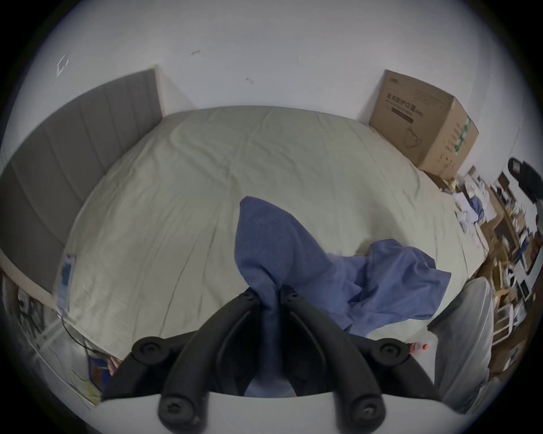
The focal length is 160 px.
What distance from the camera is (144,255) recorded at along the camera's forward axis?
0.24 m

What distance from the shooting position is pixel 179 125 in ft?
2.06

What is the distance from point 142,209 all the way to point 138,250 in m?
0.11

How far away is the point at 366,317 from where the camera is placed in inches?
7.14

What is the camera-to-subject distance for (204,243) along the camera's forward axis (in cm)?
26.8

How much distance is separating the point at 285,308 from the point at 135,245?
1.078 ft

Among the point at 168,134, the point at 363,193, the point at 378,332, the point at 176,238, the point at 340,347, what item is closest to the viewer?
the point at 340,347

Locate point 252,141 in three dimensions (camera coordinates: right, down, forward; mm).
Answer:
(-68, -260, 510)

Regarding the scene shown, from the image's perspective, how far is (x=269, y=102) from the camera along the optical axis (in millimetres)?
877

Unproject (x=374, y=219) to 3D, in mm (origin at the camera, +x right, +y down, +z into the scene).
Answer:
(250, 4, 340)

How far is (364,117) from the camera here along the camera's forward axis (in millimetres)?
960

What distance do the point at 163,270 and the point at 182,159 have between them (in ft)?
1.13

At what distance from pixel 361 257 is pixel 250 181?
0.959 ft

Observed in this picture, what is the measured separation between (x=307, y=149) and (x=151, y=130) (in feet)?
2.78

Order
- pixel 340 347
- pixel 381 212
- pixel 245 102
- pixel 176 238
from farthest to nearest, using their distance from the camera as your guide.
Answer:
pixel 245 102, pixel 381 212, pixel 176 238, pixel 340 347

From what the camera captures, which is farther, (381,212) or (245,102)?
(245,102)

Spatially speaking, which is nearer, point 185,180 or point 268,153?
point 185,180

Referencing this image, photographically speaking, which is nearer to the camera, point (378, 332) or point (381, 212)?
point (378, 332)

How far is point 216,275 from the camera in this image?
0.771 feet

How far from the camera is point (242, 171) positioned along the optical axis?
0.40 m

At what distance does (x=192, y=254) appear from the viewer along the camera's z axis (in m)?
0.25

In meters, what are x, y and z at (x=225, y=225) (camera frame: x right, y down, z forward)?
(-0.087, 0.014, 0.297)

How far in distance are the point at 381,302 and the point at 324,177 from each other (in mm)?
333
